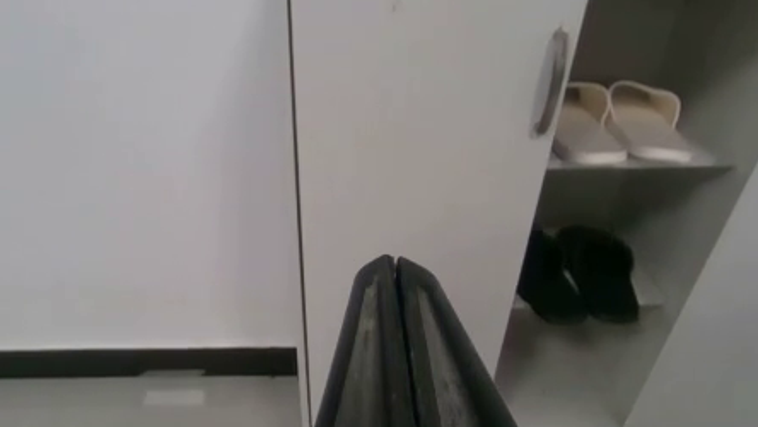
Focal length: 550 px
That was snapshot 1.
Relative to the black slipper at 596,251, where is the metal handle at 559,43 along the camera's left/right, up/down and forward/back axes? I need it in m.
Left 0.178 m; up 0.140 m; back 0.333 m.

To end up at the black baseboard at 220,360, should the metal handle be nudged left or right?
Left.

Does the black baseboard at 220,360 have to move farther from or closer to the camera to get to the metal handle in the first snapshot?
Closer.

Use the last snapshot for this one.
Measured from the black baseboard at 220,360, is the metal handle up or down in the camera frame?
Up.

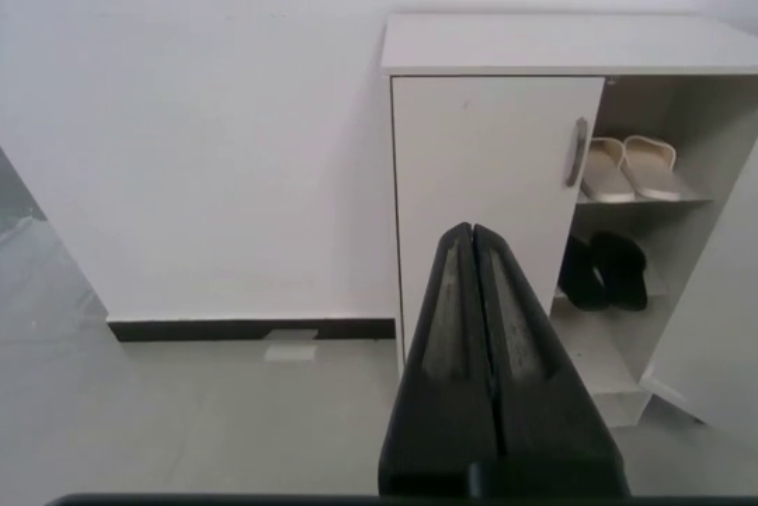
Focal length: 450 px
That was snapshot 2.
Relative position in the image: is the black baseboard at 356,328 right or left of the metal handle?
Left.

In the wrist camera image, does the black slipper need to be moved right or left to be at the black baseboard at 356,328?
Left.

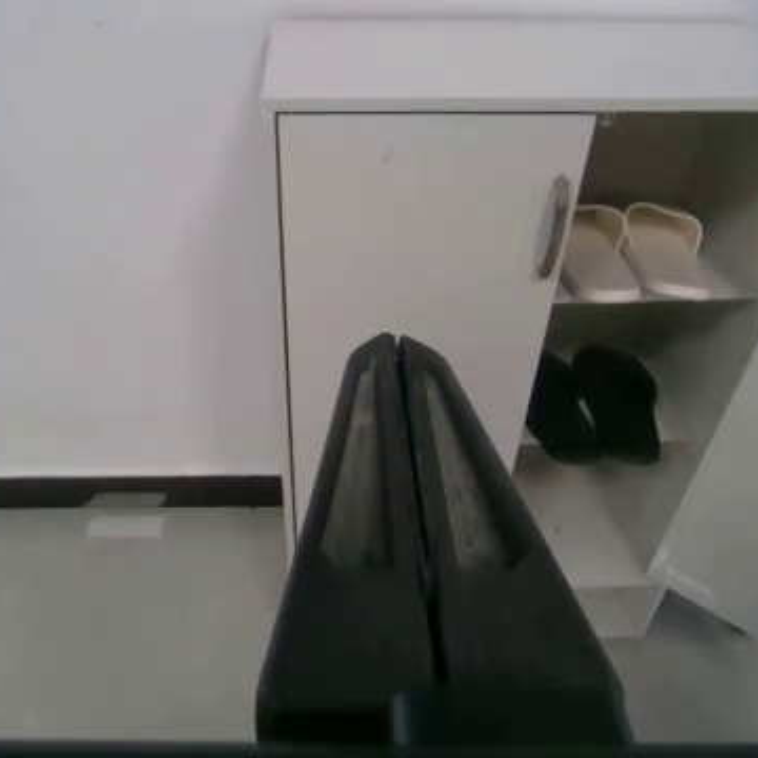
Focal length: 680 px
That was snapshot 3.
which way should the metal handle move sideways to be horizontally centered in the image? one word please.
Left.

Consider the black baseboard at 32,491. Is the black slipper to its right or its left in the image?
Right.

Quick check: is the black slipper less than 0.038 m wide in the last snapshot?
No.

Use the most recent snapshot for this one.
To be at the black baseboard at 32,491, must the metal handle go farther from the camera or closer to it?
Farther.

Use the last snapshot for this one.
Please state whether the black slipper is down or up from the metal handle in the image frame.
Down.

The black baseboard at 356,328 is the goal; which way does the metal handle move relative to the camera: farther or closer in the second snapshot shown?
Farther.

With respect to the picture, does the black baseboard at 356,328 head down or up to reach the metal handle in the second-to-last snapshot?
Up.

